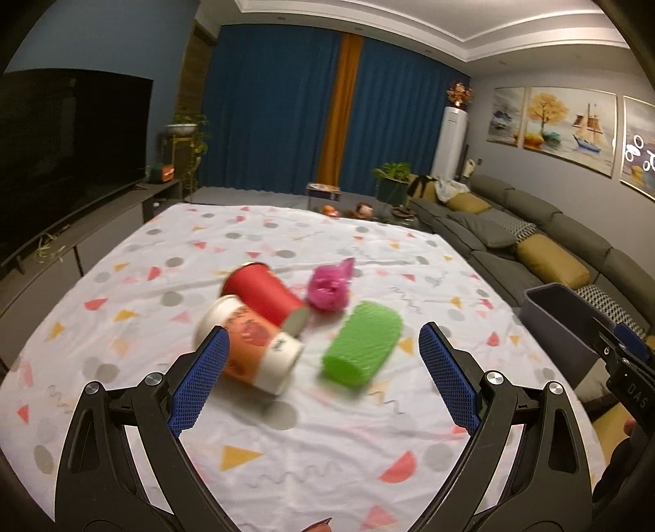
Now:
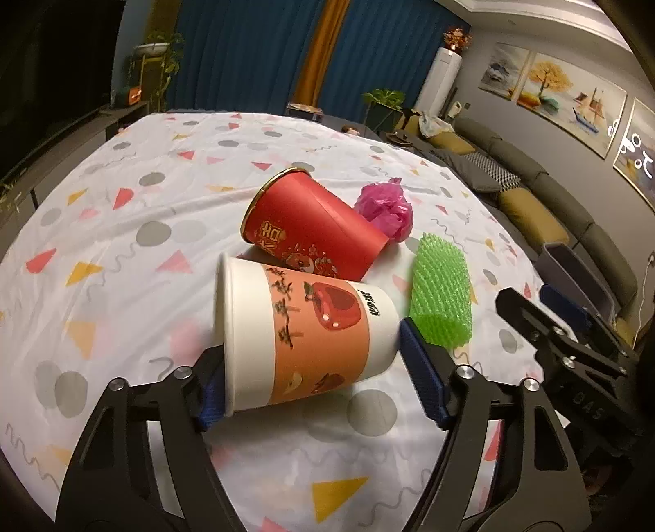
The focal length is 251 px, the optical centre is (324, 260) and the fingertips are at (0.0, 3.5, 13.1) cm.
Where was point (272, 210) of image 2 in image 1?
[233, 289]
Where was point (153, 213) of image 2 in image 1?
[173, 286]
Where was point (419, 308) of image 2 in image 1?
[328, 353]
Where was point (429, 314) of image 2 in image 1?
[338, 359]
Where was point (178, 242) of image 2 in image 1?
[186, 305]
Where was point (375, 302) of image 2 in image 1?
[284, 345]
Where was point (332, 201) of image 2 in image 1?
[271, 284]
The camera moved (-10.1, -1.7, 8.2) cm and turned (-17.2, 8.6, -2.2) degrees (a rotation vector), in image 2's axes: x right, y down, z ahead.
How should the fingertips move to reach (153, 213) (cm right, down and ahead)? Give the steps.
In image 1: (173, 286)
Lens distortion: too large to triangulate
Estimated depth ≈ 18.3 cm
Right of the camera ≈ -15.3 cm
Down from the camera ≈ -4.2 cm
Offset = (right, down, depth) − fingertips = (-15.3, -4.2, 18.3) − (0.0, 3.5, 13.1) = (-15.3, -7.7, 5.2) cm
If I closed now, would that point be between the fingertips? no
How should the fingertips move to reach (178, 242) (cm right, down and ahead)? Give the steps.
In image 1: (186, 305)
Lens distortion: too large to triangulate
Estimated depth ≈ 17.1 cm
Right of the camera ≈ -11.4 cm
Down from the camera ≈ -1.4 cm
Offset = (right, down, depth) − fingertips = (-11.4, -1.4, 17.1) − (0.0, 3.5, 13.1) = (-11.4, -4.9, 4.0) cm
If I closed now, would that point be between the fingertips? no
